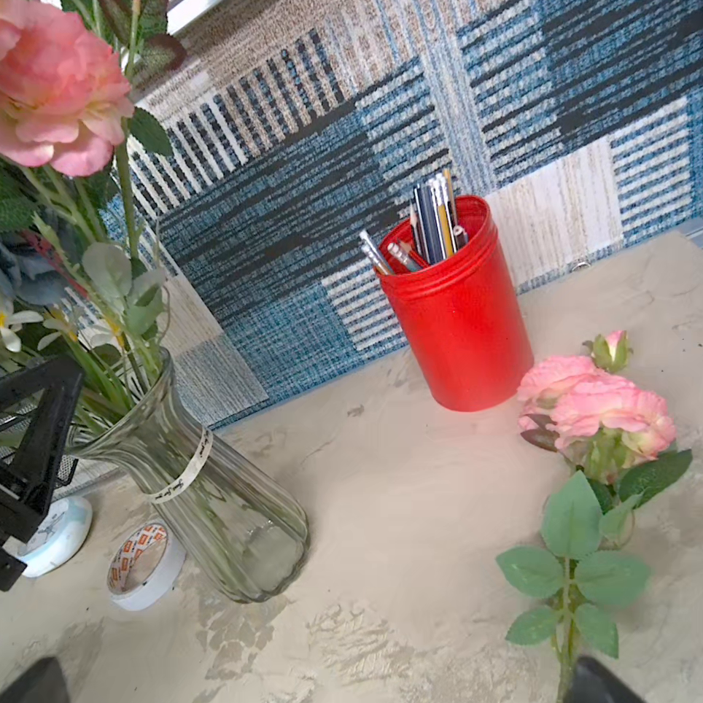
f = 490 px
Is the statement 'the vase is to the right of the gripper, as the camera sees it' false or true?
false
If this photo were cropped to just its right half, would most of the vase survive the crop?
no
